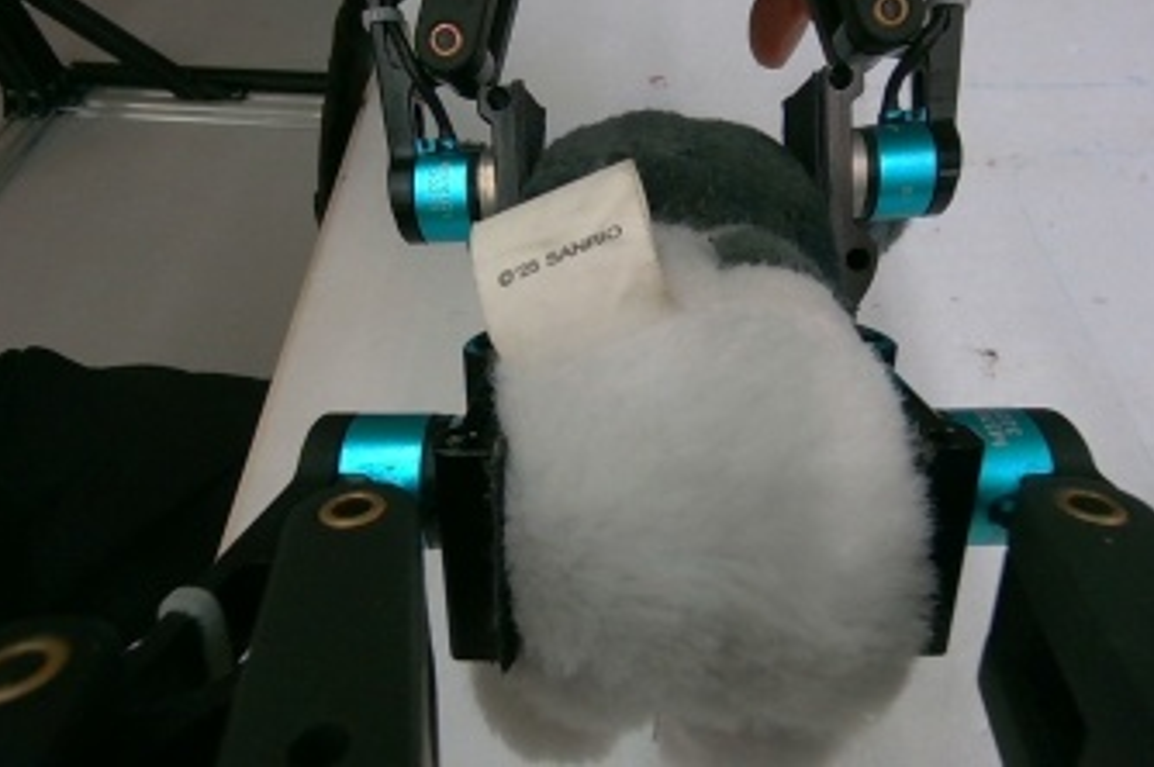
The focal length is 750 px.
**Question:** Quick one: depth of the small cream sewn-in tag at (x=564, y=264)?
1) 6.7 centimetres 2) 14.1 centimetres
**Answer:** 1)

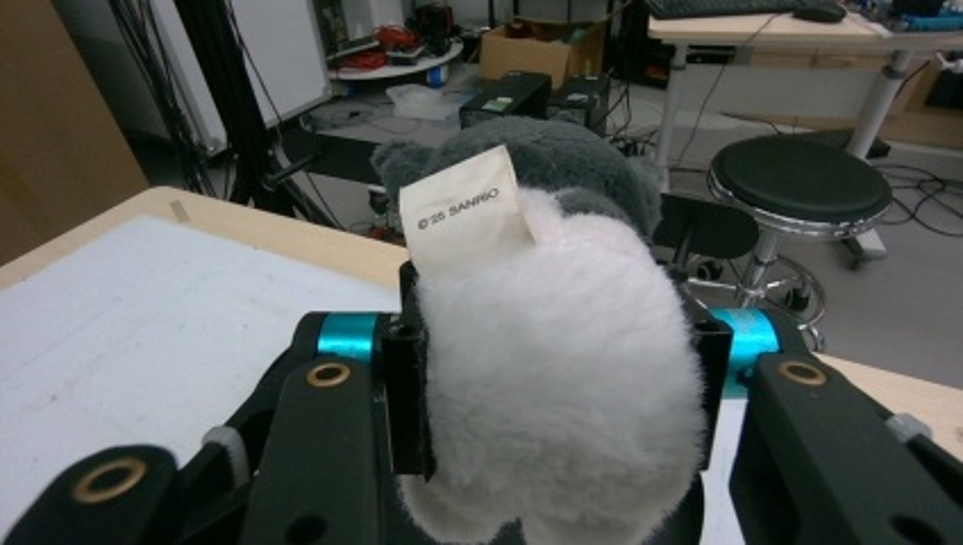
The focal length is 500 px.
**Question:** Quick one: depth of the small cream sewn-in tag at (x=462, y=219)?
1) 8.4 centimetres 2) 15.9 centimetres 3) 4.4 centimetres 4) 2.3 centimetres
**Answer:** 1)

